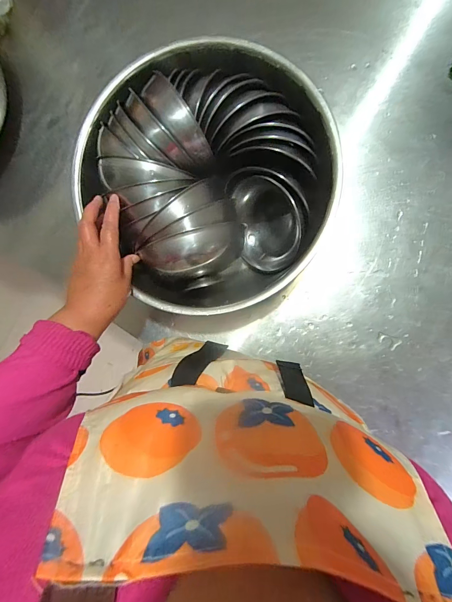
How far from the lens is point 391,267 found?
0.531 m

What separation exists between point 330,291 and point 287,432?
36.6 centimetres

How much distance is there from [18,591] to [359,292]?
20.67 inches

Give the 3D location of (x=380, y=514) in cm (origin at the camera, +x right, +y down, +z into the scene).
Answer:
(9.6, 13.2, 19.7)

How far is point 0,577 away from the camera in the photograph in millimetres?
139

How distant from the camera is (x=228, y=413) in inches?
9.04

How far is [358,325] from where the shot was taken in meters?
0.538

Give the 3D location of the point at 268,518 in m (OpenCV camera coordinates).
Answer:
(0.021, 0.109, 0.159)

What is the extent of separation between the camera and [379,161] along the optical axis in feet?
1.756

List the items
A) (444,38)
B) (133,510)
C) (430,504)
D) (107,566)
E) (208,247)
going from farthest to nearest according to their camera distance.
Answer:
(444,38), (208,247), (430,504), (133,510), (107,566)

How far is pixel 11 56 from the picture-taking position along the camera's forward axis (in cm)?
61.0

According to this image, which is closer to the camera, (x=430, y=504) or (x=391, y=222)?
(x=430, y=504)

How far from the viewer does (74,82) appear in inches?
24.30

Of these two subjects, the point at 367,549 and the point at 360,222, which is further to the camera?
the point at 360,222

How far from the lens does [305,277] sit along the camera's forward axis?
54.5cm

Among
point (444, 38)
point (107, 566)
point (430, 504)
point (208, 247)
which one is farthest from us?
point (444, 38)

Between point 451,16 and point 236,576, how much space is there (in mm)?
763

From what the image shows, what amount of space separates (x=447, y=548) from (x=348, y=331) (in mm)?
368

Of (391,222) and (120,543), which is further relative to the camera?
(391,222)

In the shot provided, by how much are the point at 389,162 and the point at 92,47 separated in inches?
23.50

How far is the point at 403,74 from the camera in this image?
52.7 centimetres

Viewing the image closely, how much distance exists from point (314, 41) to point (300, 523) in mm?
707

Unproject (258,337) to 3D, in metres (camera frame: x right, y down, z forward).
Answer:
(0.057, 0.065, 0.564)
